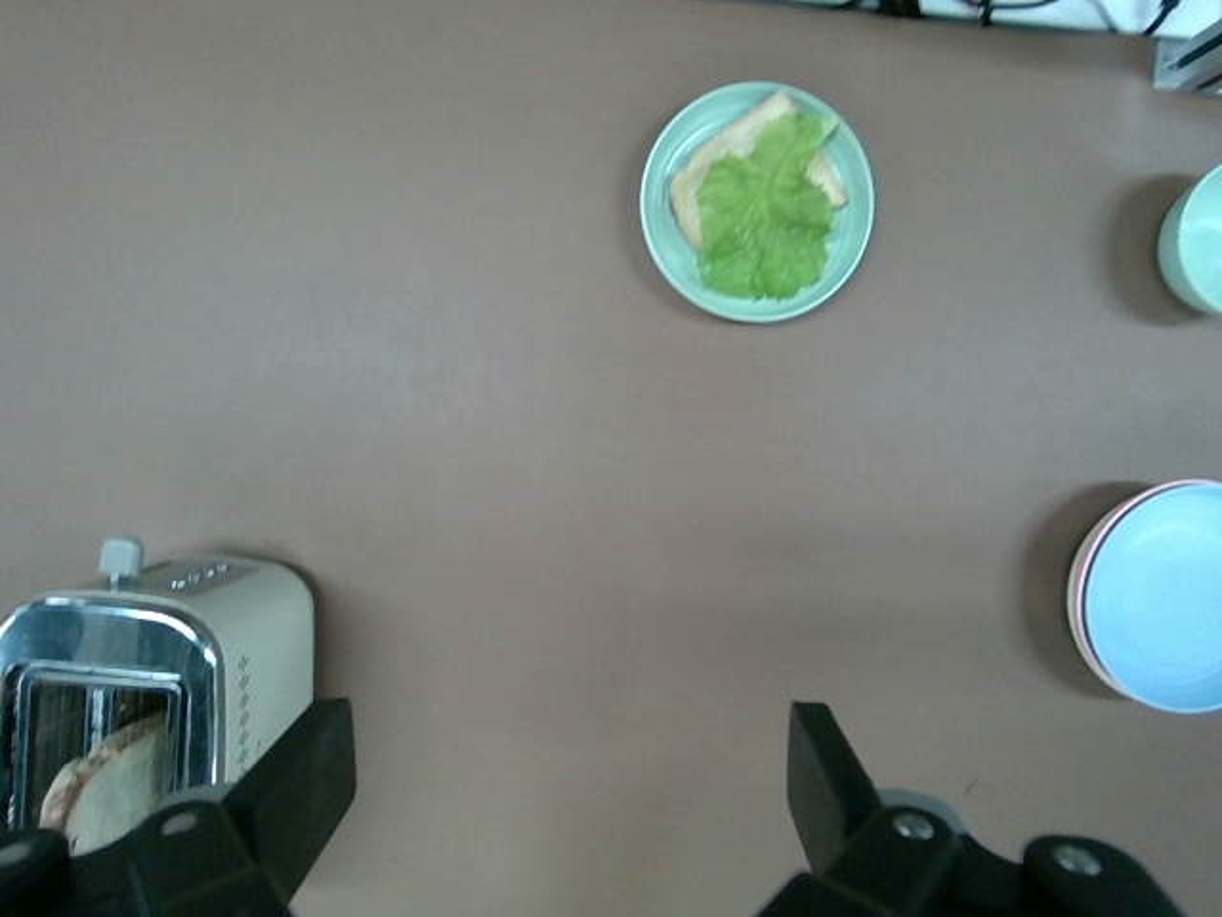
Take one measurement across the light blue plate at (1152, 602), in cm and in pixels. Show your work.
True span: about 18.6 cm
Opposite edges: (1153, 493), (1153, 705)
Span in pixels = 705 - 493 = 212 px
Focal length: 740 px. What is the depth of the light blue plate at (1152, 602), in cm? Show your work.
Depth = focal length * true span / span in pixels = 740 * 18.6 / 212 = 64.9 cm
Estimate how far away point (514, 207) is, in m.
0.639
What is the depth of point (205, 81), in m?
0.627
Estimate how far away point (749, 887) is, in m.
0.671
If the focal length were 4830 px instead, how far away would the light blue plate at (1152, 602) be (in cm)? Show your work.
Depth = focal length * true span / span in pixels = 4830 * 18.6 / 212 = 423.8 cm
